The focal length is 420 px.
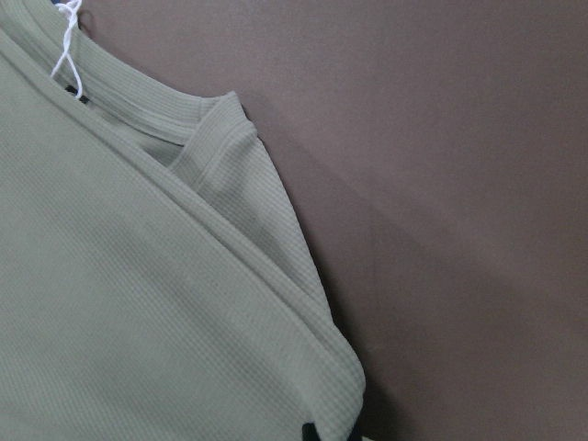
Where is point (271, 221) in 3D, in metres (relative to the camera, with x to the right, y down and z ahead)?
(-0.011, 0.001, 0.196)

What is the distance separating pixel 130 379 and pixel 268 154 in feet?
0.40

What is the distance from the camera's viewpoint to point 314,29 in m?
0.20

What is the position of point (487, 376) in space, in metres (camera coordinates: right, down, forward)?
(0.080, 0.065, 0.176)

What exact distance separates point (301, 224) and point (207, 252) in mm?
45

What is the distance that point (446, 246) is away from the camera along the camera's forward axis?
0.18 meters

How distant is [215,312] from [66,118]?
13.7cm

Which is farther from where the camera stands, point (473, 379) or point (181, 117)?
point (181, 117)

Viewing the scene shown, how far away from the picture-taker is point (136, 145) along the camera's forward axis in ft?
0.68

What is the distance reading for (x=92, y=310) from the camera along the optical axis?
20.4 centimetres

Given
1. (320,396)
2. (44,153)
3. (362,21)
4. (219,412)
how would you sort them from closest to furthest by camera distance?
(320,396) → (219,412) → (362,21) → (44,153)

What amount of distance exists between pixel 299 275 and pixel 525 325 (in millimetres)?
95

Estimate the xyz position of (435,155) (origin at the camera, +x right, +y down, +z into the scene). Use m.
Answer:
(0.062, -0.028, 0.189)

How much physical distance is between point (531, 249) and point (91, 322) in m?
0.20

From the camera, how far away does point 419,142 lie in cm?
19.1

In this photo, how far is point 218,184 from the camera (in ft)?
0.68

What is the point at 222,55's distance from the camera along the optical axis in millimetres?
215

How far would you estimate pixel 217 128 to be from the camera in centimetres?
21.0

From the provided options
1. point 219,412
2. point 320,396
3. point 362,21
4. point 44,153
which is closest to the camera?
point 320,396

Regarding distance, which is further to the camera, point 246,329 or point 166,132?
point 166,132

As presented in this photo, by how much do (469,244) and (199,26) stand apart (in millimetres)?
170

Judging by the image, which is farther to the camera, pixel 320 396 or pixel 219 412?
pixel 219 412

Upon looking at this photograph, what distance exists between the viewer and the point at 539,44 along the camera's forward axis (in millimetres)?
185
